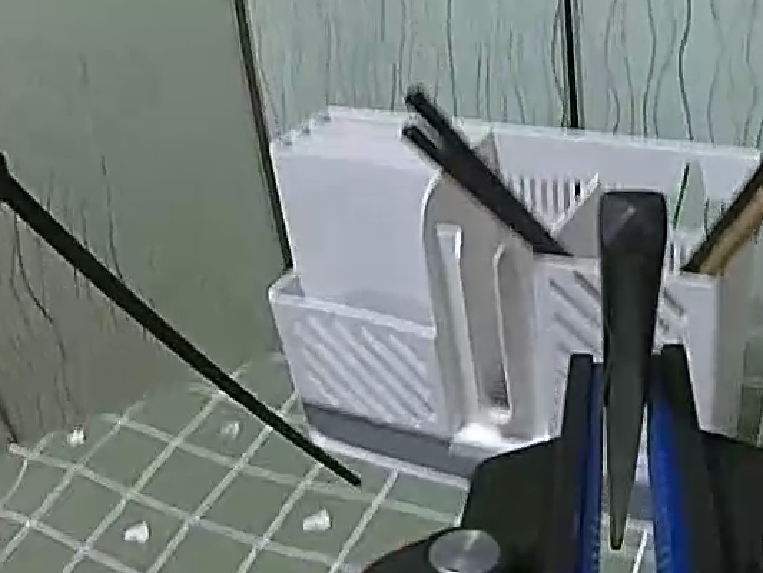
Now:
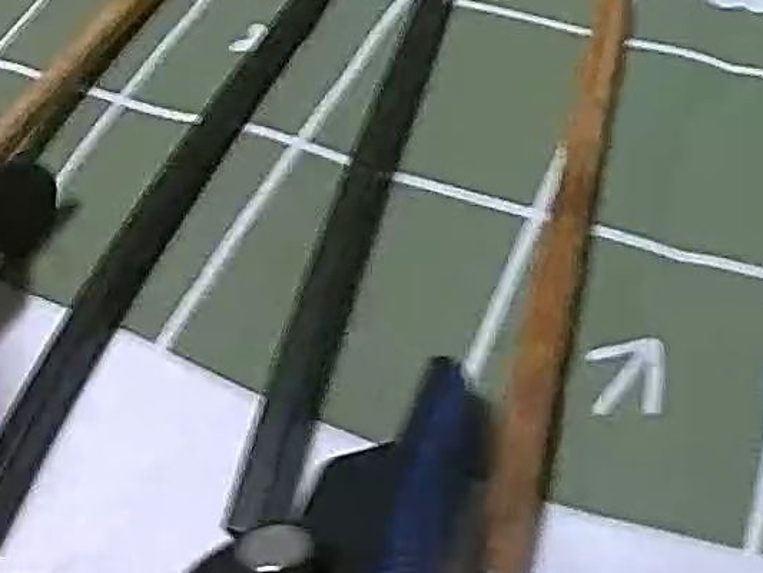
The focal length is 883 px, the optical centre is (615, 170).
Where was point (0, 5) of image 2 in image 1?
out of view
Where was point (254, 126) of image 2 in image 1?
out of view
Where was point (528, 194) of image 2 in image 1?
out of view
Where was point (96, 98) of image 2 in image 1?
out of view
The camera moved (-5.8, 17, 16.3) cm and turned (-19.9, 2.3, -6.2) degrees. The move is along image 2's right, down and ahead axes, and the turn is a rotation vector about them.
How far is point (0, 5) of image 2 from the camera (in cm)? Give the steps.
Same point in image 1: out of view, so can't triangulate
Depth by eye ≈ 18.8 cm
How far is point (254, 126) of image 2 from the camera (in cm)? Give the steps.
Same point in image 1: out of view, so can't triangulate
Depth by eye ≈ 16.3 cm
